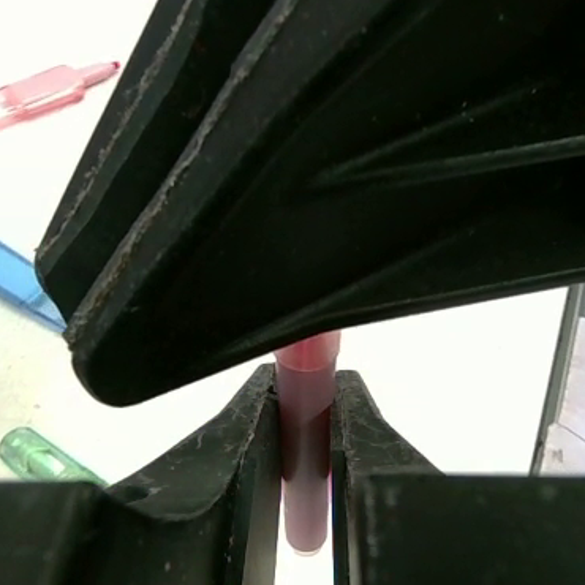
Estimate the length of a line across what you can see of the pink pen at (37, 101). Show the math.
Physical size ≈ 2.6 cm
Opposite edges: (29, 78), (42, 114)
Size in pixels = √((42 - 29)² + (114 - 78)²) = 38 px
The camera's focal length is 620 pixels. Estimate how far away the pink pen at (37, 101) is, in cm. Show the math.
Depth = focal length × physical size / size in pixels = 620 × 2.6 / 38 = 42.4 cm
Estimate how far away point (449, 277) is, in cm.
9.4
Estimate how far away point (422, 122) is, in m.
0.07
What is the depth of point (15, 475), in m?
0.33
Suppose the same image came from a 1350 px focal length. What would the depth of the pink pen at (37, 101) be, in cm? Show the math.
Depth = focal length × physical size / size in pixels = 1350 × 2.6 / 38 = 92.4 cm
